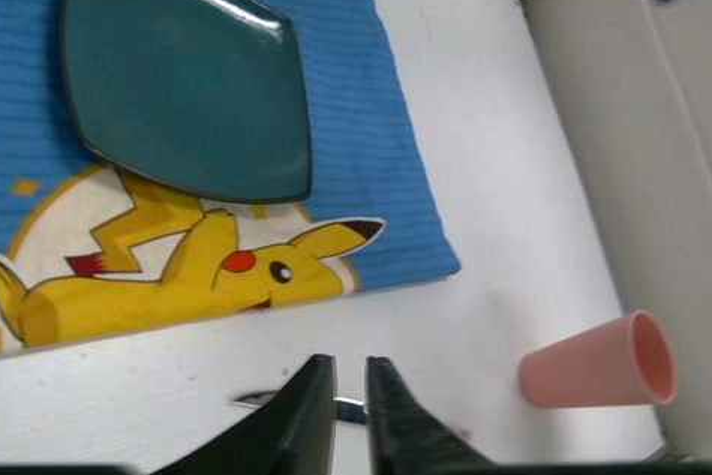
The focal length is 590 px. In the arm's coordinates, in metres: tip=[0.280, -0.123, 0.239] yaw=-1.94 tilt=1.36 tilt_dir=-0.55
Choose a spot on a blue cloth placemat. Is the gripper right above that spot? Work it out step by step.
Blue cloth placemat: at (0, 210)
Going straight down, the gripper lands at: (81, 464)
Gap right in the picture ≈ -0.067 m
Gap up in the picture ≈ 0.129 m
Picture right, in the arm's axes = (cos(yaw), sin(yaw)) = (cos(-1.94), sin(-1.94)) = (-0.361, -0.933)
Picture up, in the arm's axes = (-sin(yaw), cos(yaw)) = (0.933, -0.361)
Move = gap right · picture right + gap up · picture up = -0.067 · (-0.361, -0.933) + 0.129 · (0.933, -0.361) = (0.145, 0.016) m
Goal = tip + move = (0.280, -0.123) + (0.145, 0.016) = (0.425, -0.107) m
Length of the move = √(0.145² + 0.016²) = 0.146 m
Lined up (within 0.02 m)? 0.146 ≥ 0.02, so no
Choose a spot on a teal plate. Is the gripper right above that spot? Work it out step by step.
Teal plate: at (183, 69)
Going straight down, the gripper lands at: (81, 464)
Gap right in the picture ≈ 0.015 m
Gap up in the picture ≈ 0.271 m
Picture right, in the arm's axes = (cos(yaw), sin(yaw)) = (cos(-1.94), sin(-1.94)) = (-0.361, -0.933)
Picture up, in the arm's axes = (-sin(yaw), cos(yaw)) = (0.933, -0.361)
Move = gap right · picture right + gap up · picture up = 0.015 · (-0.361, -0.933) + 0.271 · (0.933, -0.361) = (0.247, -0.112) m
Goal = tip + move = (0.280, -0.123) + (0.247, -0.112) = (0.527, -0.235) m
Length of the move = √(0.247² + (-0.112)²) = 0.271 m
Lined up (within 0.02 m)? 0.271 ≥ 0.02, so no
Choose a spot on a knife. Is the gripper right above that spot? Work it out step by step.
Knife: at (351, 409)
Going straight down, the gripper lands at: (81, 464)
Gap right in the picture ≈ 0.184 m
Gap up in the picture ≈ 0.056 m
Picture right, in the arm's axes = (cos(yaw), sin(yaw)) = (cos(-1.94), sin(-1.94)) = (-0.361, -0.933)
Picture up, in the arm's axes = (-sin(yaw), cos(yaw)) = (0.933, -0.361)
Move = gap right · picture right + gap up · picture up = 0.184 · (-0.361, -0.933) + 0.056 · (0.933, -0.361) = (-0.014, -0.192) m
Goal = tip + move = (0.280, -0.123) + (-0.014, -0.192) = (0.266, -0.315) m
Length of the move = √((-0.014)² + (-0.192)²) = 0.193 m
Lined up (within 0.02 m)? 0.193 ≥ 0.02, so no
